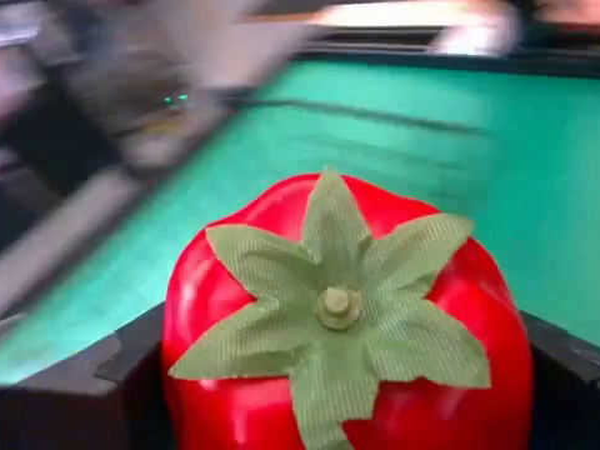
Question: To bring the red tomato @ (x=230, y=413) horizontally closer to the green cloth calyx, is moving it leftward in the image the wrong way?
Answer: yes

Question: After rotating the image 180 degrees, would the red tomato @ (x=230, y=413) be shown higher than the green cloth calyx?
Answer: yes

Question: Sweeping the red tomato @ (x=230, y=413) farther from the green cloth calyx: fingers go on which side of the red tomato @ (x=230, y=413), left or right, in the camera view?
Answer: right

